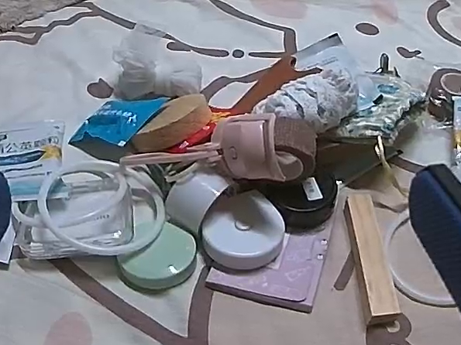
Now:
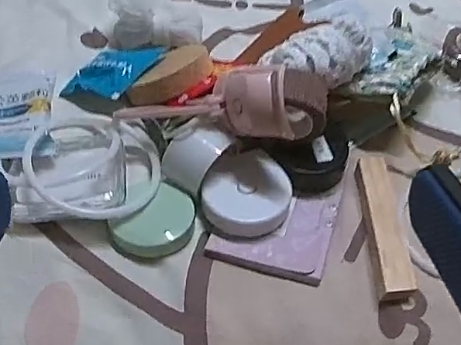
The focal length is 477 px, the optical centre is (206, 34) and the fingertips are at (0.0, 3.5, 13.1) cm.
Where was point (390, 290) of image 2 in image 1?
[376, 315]
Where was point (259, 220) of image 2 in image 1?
[255, 254]
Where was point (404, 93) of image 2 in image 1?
[388, 135]
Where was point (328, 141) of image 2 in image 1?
[318, 181]
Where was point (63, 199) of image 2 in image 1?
[75, 238]
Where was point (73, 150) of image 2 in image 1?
[83, 193]
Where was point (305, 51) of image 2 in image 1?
[295, 99]
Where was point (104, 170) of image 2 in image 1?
[112, 211]
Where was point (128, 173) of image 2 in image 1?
[134, 214]
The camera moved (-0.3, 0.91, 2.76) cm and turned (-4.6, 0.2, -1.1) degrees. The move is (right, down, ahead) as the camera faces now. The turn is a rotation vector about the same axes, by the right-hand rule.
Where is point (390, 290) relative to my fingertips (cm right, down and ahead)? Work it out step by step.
Match in image 1: (376, 315)
Lens distortion: significant, but it mostly cancels in the depth
Corrected for the turn = (376, 315) rotated by (4.6, -0.2, 1.1) degrees = (362, 268)
Disparity in x = 362 - 390 = -28 px
Pixels from centre = 362 - 206 = 156 px
Depth = (focal length * move right - pixels from centre * move ahead) / disparity = (477 * (-0.3) - 156 * 2.76) / (-28) = (-143.1 - 430.56) / (-28) = -573.66 / (-28) = 20.5 cm
Right of the camera ≈ 9.4 cm
Down from the camera ≈ 13.1 cm
Offset = (right, down, depth) - fingertips = (9.4, 13.1, 20.5) - (0.0, 3.5, 13.1) = (9.4, 9.6, 7.4) cm
Is that point where the fingertips would close? no
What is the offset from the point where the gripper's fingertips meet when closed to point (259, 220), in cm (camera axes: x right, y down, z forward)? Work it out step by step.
Match in image 1: (255, 254)
Lens distortion: significant, but it mostly cancels in the depth
Corrected for the turn = (255, 254) rotated by (4.6, -0.2, 1.1) degrees = (248, 210)
Disparity in x = 248 - 259 = -11 px
Pixels from centre = 248 - 206 = 42 px
Depth = (focal length * move right - pixels from centre * move ahead) / disparity = (477 * (-0.3) - 42 * 2.76) / (-11) = (-143.1 - 115.92) / (-11) = -259.02 / (-11) = 23.5 cm
Right of the camera ≈ 2.8 cm
Down from the camera ≈ 9.8 cm
Offset = (right, down, depth) - fingertips = (2.8, 9.8, 23.5) - (0.0, 3.5, 13.1) = (2.8, 6.3, 10.4) cm
Is that point where the fingertips would close? no
